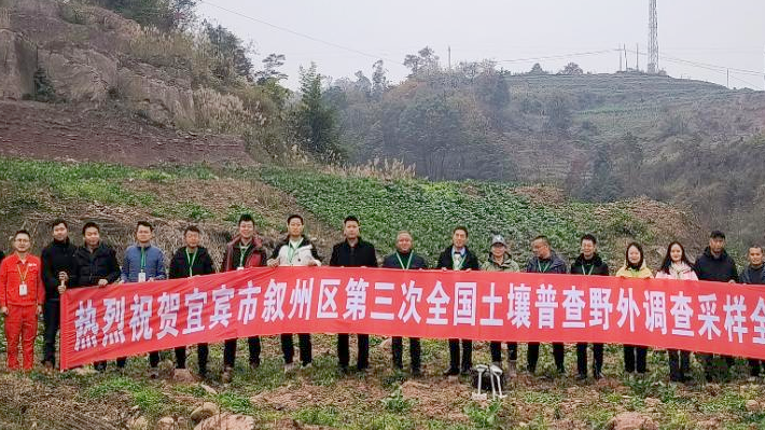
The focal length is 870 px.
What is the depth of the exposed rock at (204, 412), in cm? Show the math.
Edge pixels: (189, 417), (217, 405)
Physical span ≈ 25.6 cm
Apparent span = sqrt((217 - 189)^2 + (417 - 405)^2) = 30 px
Distance = focal length * physical span / apparent span = 870 * 25.6 / 30 = 742.4 cm
